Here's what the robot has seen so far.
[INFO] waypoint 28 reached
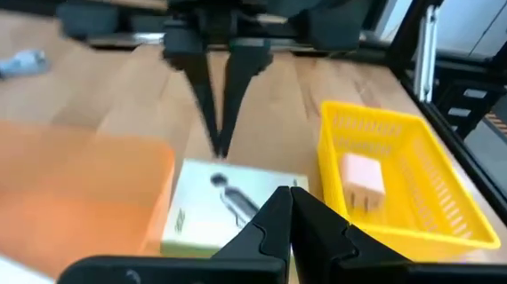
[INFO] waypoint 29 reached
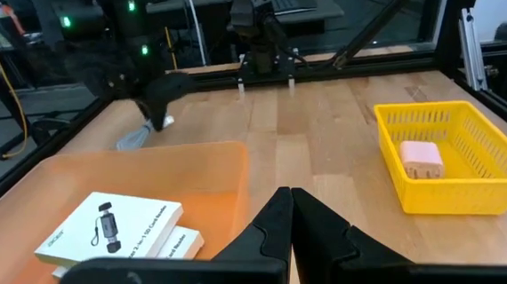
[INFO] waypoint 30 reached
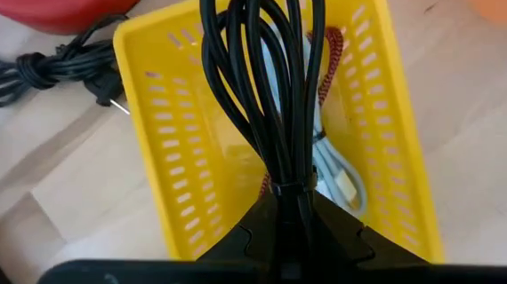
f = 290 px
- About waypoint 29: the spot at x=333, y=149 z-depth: 40.2 cm.
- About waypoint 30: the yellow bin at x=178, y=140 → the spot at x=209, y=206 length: 4.2 cm.
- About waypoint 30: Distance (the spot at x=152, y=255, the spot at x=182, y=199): 7.9 cm.
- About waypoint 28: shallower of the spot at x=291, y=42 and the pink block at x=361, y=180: The spot at x=291, y=42.
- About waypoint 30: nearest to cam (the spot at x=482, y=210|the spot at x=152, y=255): The spot at x=482, y=210.
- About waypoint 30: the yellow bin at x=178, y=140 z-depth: 14.6 cm.
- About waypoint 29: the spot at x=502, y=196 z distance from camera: 25.2 cm.
